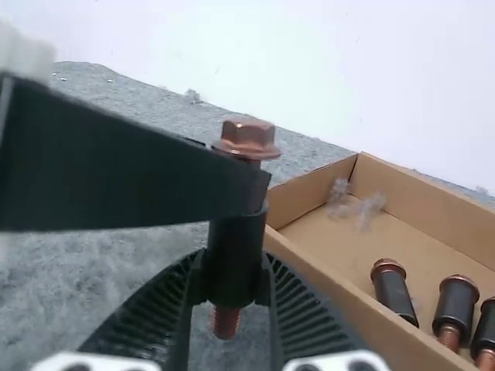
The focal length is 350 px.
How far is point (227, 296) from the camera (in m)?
0.120
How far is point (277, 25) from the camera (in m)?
0.429
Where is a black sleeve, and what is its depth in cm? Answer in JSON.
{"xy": [231, 247], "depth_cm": 11.4}
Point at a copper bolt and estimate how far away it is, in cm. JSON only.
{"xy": [246, 140], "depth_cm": 10.5}
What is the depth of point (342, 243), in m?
0.269
